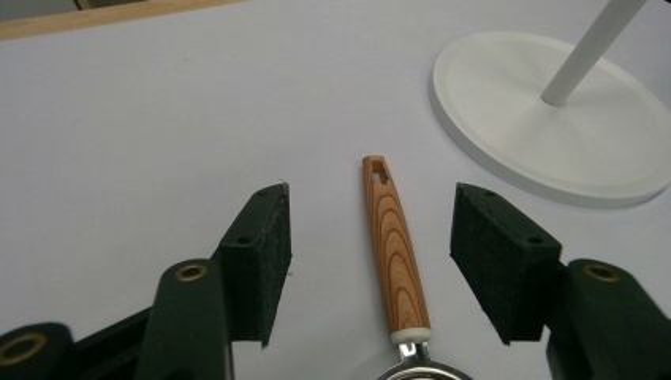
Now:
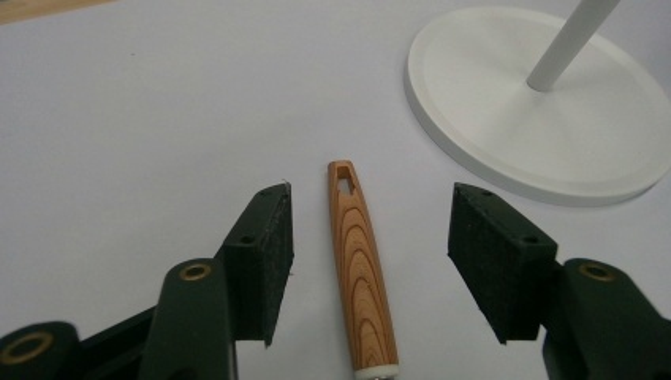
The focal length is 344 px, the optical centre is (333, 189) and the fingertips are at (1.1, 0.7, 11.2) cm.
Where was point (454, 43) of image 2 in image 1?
[475, 62]
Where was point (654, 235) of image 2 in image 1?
[663, 237]
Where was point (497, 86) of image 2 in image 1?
[514, 100]
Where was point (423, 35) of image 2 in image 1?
[446, 54]
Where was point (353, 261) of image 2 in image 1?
[388, 239]
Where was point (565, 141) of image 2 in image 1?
[578, 150]
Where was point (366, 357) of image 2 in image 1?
[402, 320]
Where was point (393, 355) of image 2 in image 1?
[426, 320]
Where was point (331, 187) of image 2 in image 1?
[366, 178]
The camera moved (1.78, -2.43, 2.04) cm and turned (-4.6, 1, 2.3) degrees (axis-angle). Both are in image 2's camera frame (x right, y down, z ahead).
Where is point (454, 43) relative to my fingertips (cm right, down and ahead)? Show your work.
In image 1: (475, 62)
Lens distortion: small
Without the rotation = (475, 62) rotated by (4.6, -1, -2.3) degrees = (467, 25)
Disparity in y = 25 - 43 = -18 px
Pixels from centre = 25 - 189 = -164 px
Depth = (focal length × move down - pixels from centre × move ahead) / disparity = (344 × (-2.43) - (-164) × 2.04) / (-18) = (-835.92 - (-334.56)) / (-18) = -501.36 / (-18) = 27.9 cm
Right of the camera ≈ 9.9 cm
Down from the camera ≈ -11.9 cm
From the fingertips = (right, down, depth) - fingertips = (9.9, -11.9, 27.9) - (1.1, 0.7, 11.2) = (8.8, -12.6, 16.7) cm
If I closed now, would that point be between the fingertips? no
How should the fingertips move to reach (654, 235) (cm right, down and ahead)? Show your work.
In image 1: (663, 237)
Lens distortion: small
Without the rotation = (663, 237) rotated by (4.6, -1, -2.3) degrees = (651, 196)
Disparity in y = 196 - 235 = -39 px
Pixels from centre = 196 - 189 = 7 px
Depth = (focal length × move down - pixels from centre × move ahead) / disparity = (344 × (-2.43) - 7 × 2.04) / (-39) = (-835.92 - 14.28) / (-39) = -850.2 / (-39) = 21.8 cm
Right of the camera ≈ 20.5 cm
Down from the camera ≈ 2.9 cm
From the fingertips = (right, down, depth) - fingertips = (20.5, 2.9, 21.8) - (1.1, 0.7, 11.2) = (19.4, 2.2, 10.6) cm
If I closed now, would that point be between the fingertips? no
